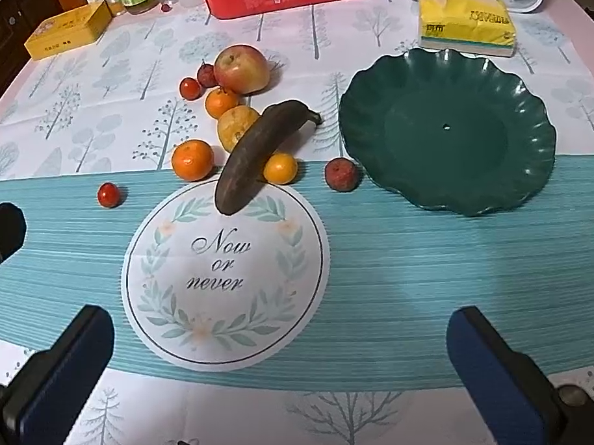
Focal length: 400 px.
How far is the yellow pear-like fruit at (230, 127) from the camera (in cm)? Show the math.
Actual size ≈ 4.9 cm
Opposite edges: (219, 142), (249, 105)
Apparent size = √((249 - 219)² + (142 - 105)²) = 48 px
Distance = focal length · actual size / apparent size = 400 · 4.9 / 48 = 40.8 cm
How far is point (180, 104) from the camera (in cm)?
51.2
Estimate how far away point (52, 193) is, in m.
0.460
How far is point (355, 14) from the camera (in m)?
0.578
